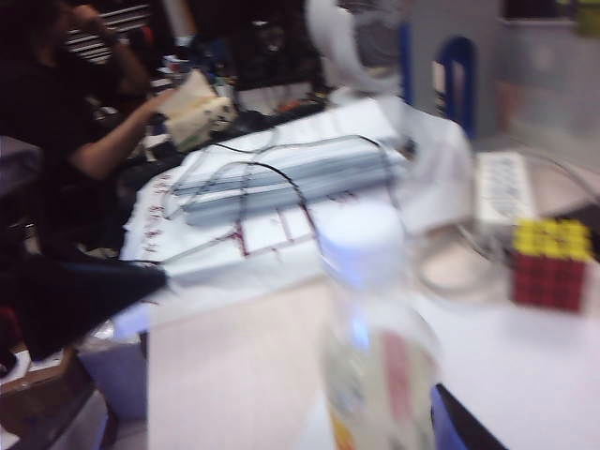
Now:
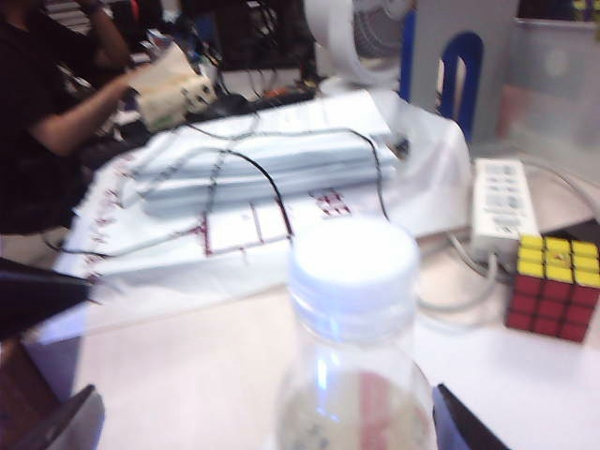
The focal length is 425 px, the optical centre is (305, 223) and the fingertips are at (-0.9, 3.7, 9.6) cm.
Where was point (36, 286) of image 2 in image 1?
[124, 276]
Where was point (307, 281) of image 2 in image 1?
[335, 249]
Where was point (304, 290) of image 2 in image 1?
[333, 255]
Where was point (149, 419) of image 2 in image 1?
[213, 394]
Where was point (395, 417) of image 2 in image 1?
[407, 352]
